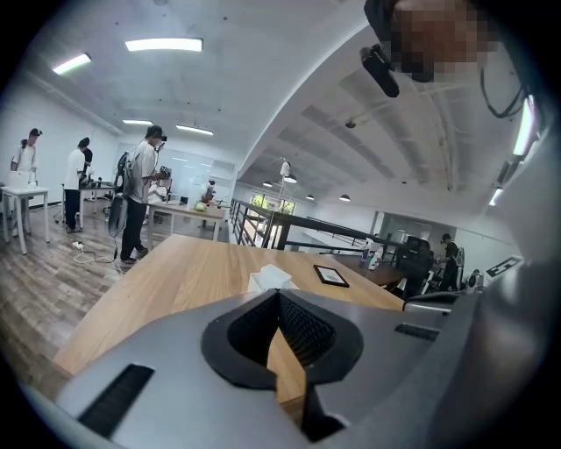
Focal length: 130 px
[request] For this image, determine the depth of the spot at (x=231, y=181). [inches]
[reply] 186.0
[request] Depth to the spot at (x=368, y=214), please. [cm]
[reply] 498.4
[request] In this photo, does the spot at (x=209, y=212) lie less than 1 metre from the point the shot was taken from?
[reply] no
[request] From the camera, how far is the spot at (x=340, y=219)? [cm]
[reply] 569.2
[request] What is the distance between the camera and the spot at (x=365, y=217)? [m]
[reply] 5.047
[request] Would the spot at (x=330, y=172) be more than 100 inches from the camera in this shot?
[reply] yes
